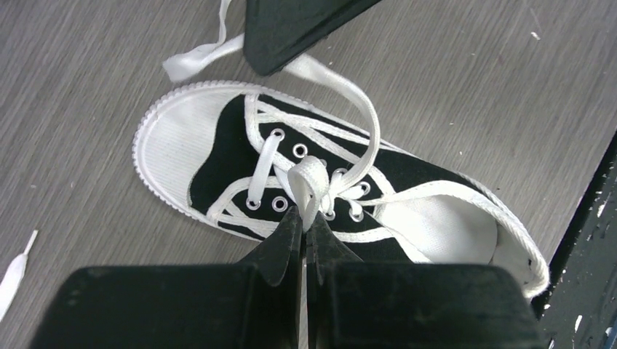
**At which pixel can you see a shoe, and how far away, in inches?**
[211, 145], 7.3 inches

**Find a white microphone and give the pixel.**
Can't see any white microphone.

